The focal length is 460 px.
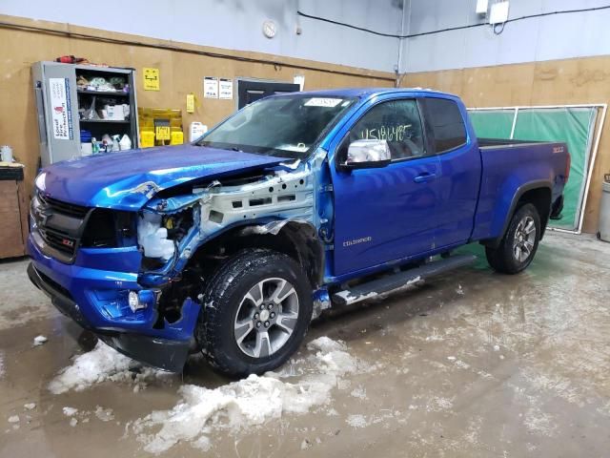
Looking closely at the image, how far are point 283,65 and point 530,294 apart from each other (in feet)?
18.0

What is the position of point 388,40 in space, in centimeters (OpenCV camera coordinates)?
(174, -393, 969)

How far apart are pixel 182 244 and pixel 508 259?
12.3ft

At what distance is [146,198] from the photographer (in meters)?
2.33

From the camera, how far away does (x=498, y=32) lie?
828 centimetres

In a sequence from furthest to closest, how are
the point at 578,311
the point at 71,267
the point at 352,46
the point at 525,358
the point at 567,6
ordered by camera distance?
the point at 352,46 > the point at 567,6 > the point at 578,311 > the point at 525,358 > the point at 71,267

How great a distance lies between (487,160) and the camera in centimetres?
425

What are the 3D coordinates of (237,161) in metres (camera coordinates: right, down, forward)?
(-0.40, -0.40, 2.79)

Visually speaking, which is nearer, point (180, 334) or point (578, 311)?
point (180, 334)

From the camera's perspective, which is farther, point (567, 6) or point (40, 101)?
point (567, 6)

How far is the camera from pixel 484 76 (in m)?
8.53

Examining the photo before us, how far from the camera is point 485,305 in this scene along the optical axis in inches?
168

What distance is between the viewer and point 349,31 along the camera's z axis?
29.2 ft

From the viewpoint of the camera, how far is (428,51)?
31.3ft

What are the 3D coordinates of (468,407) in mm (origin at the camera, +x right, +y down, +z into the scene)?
(958, 1047, 2717)

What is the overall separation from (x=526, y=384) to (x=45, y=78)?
5.57m

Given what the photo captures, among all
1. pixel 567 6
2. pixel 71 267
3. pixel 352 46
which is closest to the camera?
pixel 71 267

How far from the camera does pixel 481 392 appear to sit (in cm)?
288

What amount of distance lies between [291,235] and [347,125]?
2.85 feet

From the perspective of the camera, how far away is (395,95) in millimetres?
3623

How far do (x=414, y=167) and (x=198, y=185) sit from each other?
177cm

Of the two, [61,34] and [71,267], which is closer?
[71,267]

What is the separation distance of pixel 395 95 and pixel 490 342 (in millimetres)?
2035
